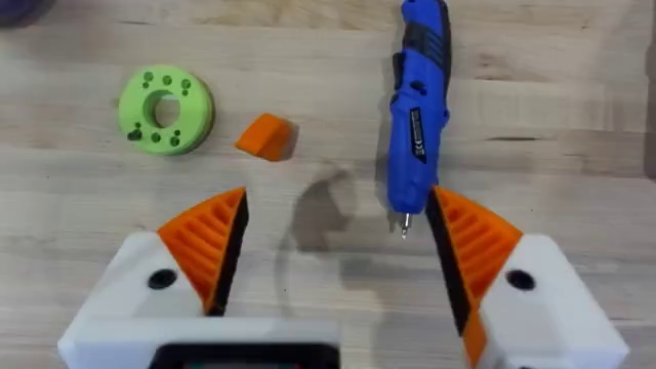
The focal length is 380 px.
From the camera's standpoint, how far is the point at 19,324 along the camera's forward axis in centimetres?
39.1

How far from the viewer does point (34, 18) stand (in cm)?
39.5

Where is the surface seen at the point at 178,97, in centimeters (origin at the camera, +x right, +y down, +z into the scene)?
(-15.0, -8.0, 36.6)

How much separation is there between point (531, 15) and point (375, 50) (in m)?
0.159

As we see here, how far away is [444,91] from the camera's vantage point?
0.346 metres

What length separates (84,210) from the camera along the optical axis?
389mm

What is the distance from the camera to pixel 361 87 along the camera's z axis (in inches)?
14.97

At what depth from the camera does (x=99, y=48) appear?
39.2 cm

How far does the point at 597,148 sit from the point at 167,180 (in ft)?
1.421

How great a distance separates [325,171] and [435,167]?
0.354 feet

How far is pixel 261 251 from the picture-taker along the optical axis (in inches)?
15.02

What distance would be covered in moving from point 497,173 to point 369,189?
0.128 meters

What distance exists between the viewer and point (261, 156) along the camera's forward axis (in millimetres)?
312

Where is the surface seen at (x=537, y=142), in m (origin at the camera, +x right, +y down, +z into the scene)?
(0.204, -0.036, 0.373)

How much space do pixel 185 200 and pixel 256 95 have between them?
130mm

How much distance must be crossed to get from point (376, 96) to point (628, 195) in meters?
0.267

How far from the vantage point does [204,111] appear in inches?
14.41

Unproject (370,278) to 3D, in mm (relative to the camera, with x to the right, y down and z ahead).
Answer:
(38, 100, 377)
